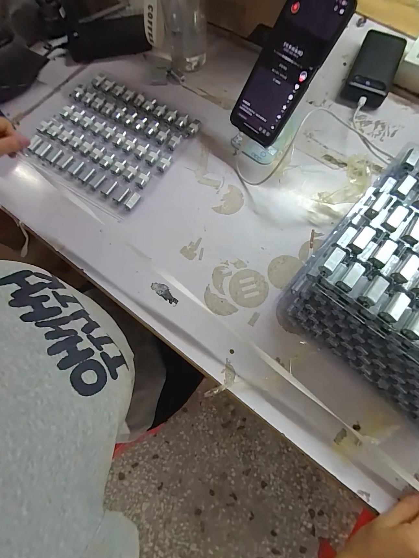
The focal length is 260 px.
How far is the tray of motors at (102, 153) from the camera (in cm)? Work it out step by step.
Edge pixels: (71, 92), (172, 164)
Actual size: about 21.0 cm
Size in the image = sqrt((172 - 71)^2 + (164 - 92)^2) = 124 px
Depth = focal length * actual size / size in the image = 260 * 21.0 / 124 = 44.0 cm
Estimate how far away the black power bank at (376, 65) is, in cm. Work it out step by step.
Edge pixels: (386, 33), (356, 102)
Actual size: about 13.6 cm
Size in the image = sqrt((386 - 356)^2 + (102 - 33)^2) = 75 px
Depth = focal length * actual size / size in the image = 260 * 13.6 / 75 = 47.1 cm
